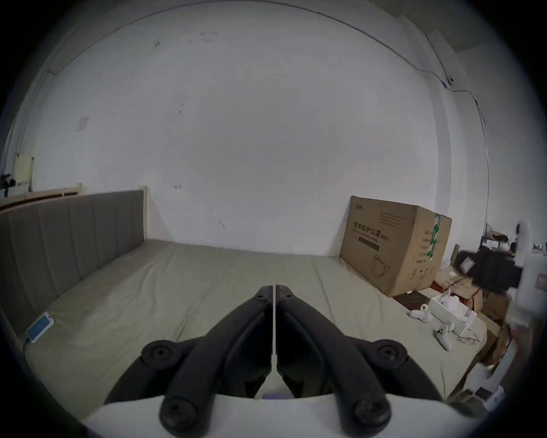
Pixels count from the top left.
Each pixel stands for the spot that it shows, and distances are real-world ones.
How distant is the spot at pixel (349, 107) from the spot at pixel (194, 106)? about 1165 mm
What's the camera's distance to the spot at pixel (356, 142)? about 1075 mm
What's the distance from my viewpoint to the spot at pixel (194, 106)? about 873 mm
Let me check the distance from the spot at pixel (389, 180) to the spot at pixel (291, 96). about 1059 mm
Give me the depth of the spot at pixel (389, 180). about 1166 mm
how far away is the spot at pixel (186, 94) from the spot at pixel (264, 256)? about 1296 mm
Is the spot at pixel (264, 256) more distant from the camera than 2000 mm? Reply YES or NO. NO
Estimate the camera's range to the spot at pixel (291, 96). about 950 mm
